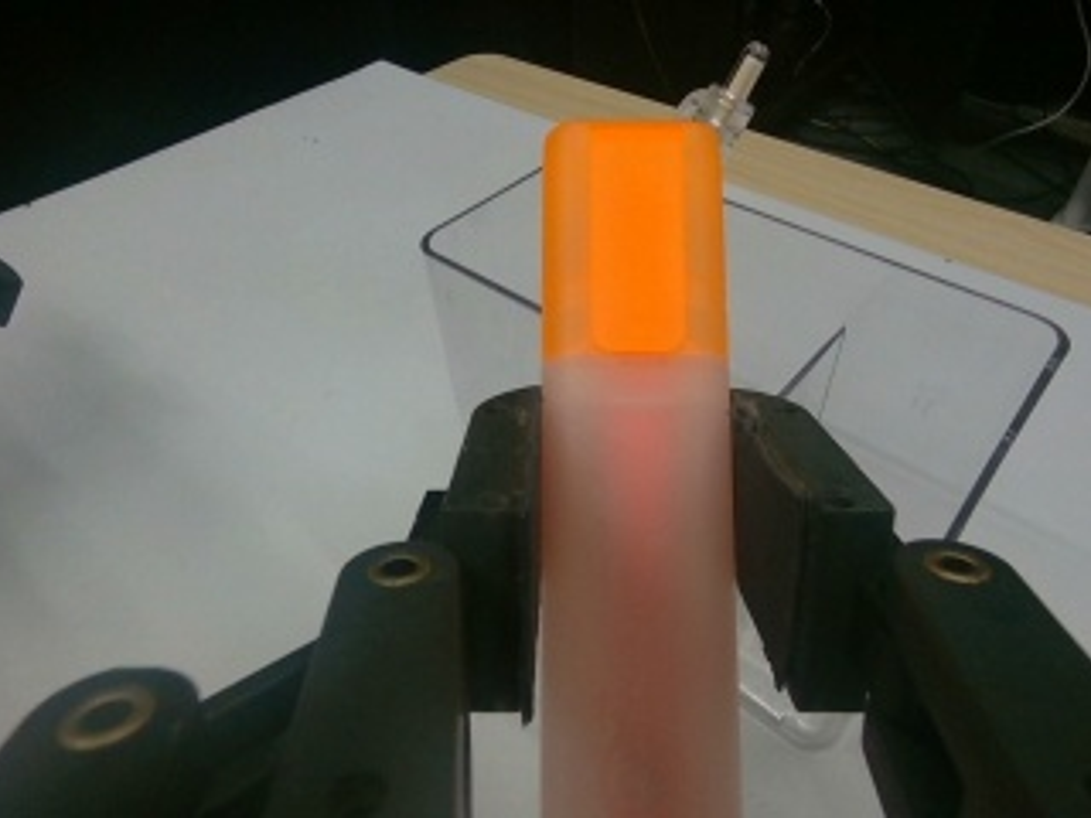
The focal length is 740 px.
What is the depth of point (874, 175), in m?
0.427
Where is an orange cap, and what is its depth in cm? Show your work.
Pixel: (635, 301)
Edges: (634, 124), (634, 352)
Size in pixels = 352 - 124 = 228 px
Actual size ≈ 3.0 cm
Distance from the camera = focal length · actual size / size in pixels = 740 · 3.0 / 228 = 9.7 cm
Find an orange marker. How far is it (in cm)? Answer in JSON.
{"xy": [639, 666], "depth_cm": 8.6}
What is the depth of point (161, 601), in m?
0.224
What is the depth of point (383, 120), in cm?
45.2
